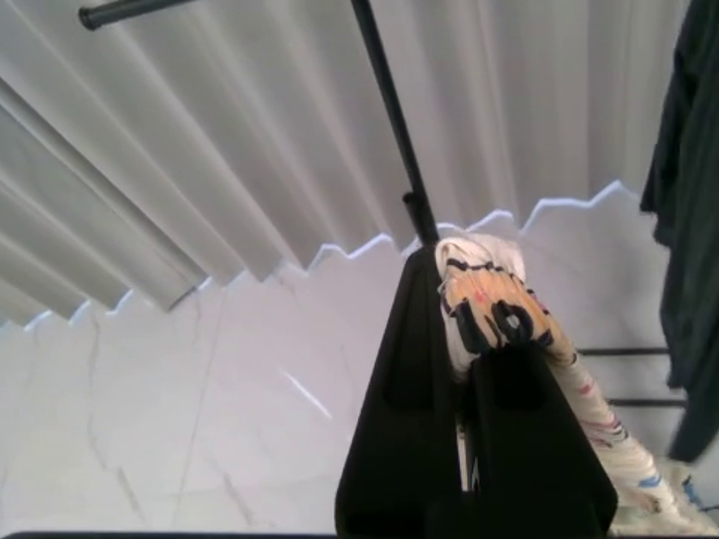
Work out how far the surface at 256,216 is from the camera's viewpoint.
Approx. 5.2 ft.
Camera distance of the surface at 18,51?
Approx. 3.8 ft.
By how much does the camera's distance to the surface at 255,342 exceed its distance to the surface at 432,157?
Approx. 0.7 ft.
